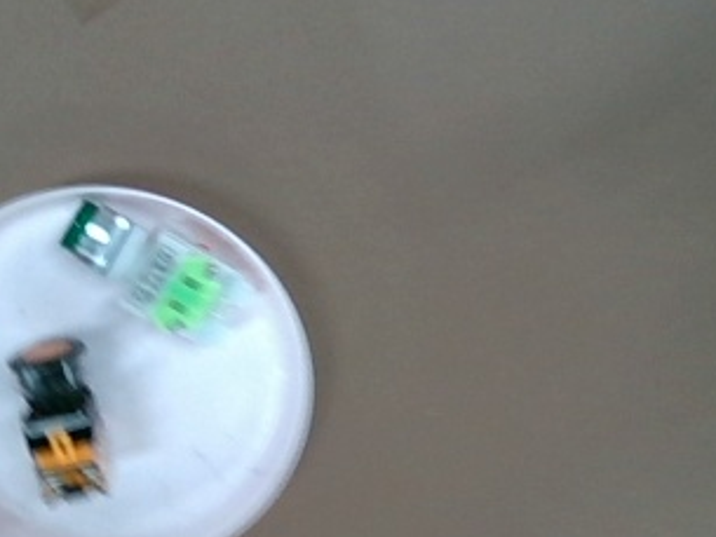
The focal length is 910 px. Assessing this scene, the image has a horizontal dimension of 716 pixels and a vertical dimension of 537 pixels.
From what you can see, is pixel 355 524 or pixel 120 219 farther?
pixel 355 524

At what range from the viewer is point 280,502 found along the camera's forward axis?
44.2 cm

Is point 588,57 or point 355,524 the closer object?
point 588,57

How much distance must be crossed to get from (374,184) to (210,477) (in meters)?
0.160

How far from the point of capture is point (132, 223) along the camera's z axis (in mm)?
379

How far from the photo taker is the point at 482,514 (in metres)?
0.463

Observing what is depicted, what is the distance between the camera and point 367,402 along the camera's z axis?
438 millimetres

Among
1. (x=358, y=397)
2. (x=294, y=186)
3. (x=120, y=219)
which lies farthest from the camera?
(x=358, y=397)

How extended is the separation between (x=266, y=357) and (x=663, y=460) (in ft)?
0.692

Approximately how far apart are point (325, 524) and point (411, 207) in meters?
0.162

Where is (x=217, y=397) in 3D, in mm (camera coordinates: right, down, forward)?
(-67, 61, 423)

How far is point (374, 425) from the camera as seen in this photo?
442mm

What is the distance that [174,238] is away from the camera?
380 millimetres

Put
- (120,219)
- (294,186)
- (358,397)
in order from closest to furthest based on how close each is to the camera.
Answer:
1. (120,219)
2. (294,186)
3. (358,397)

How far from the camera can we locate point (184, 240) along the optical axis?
0.386 meters

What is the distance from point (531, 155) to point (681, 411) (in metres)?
0.154

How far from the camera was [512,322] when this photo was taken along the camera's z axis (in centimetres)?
44.2

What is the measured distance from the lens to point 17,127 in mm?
381

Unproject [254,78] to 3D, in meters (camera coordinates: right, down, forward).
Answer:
(-0.045, -0.082, 0.395)

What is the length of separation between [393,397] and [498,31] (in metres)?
0.175

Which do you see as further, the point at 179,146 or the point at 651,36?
the point at 651,36

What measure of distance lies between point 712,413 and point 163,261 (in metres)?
0.286

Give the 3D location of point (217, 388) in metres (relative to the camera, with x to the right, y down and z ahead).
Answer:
(-0.066, 0.056, 0.423)
